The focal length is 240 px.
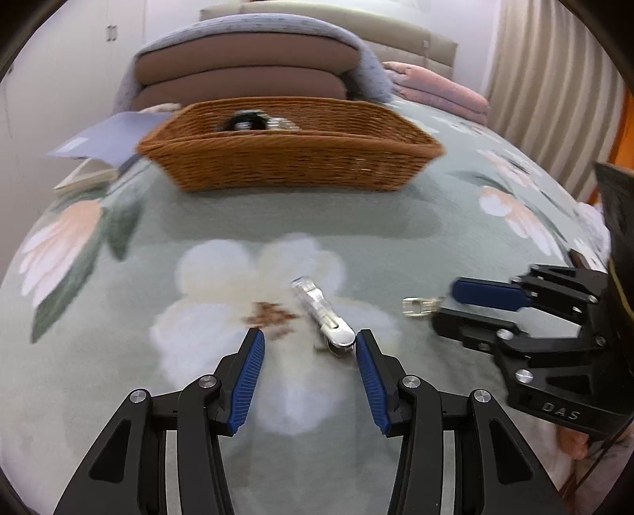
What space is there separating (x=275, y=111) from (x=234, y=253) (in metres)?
0.235

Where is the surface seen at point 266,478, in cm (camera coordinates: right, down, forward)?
(-2.1, 9.4, 8.0)

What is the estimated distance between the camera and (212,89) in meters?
0.464

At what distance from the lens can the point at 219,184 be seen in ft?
0.677

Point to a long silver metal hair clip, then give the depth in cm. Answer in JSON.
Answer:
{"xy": [323, 312], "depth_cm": 13.4}

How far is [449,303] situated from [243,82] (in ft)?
2.173

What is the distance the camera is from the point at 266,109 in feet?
0.907

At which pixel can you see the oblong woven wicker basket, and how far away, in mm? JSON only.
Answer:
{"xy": [289, 159], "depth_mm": 186}

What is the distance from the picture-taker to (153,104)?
0.437m

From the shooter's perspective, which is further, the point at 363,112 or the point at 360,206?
the point at 363,112

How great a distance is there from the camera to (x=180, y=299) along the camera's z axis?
13.6 cm

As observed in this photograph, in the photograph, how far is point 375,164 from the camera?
19.5 cm

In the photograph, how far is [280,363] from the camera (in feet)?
0.390

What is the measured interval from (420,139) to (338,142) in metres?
0.115

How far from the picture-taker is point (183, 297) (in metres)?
0.137

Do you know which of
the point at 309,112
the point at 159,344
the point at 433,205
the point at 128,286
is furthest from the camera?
the point at 309,112

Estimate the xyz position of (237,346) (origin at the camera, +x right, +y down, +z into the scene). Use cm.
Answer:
(-4.0, 4.0, 12.2)

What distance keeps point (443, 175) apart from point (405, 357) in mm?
284

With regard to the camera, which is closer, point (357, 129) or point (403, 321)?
point (403, 321)
